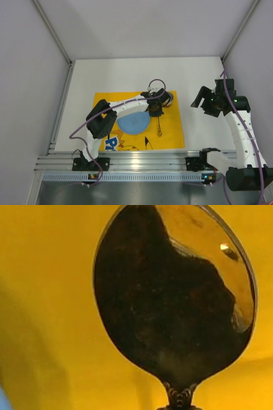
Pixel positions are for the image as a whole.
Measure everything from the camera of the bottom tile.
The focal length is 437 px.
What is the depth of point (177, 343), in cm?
12.9
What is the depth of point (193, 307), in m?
0.125
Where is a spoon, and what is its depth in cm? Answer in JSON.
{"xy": [174, 284], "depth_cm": 12.3}
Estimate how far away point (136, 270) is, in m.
0.121
